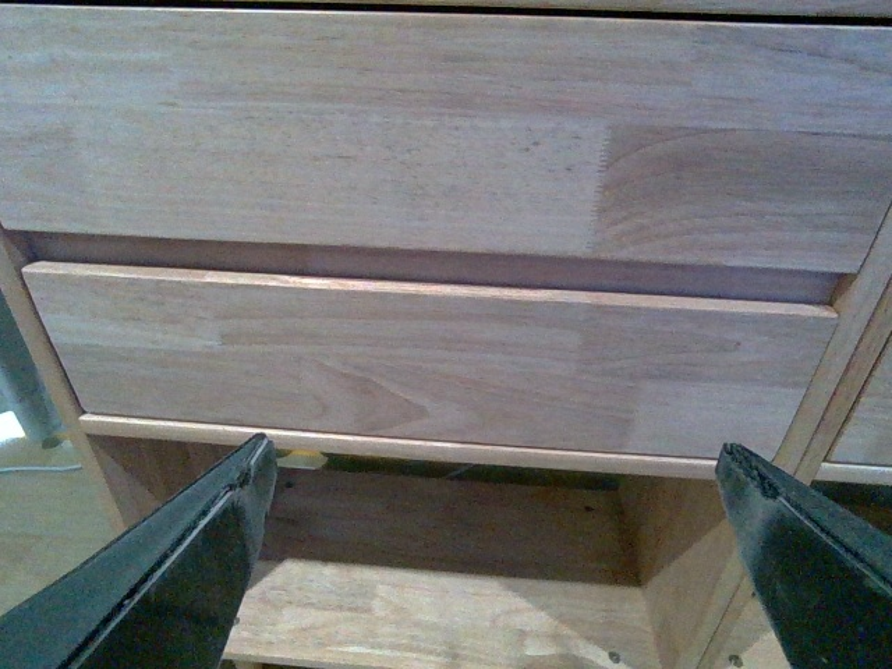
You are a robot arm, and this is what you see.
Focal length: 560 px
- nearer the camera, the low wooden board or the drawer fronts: the drawer fronts
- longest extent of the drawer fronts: 54.3 cm
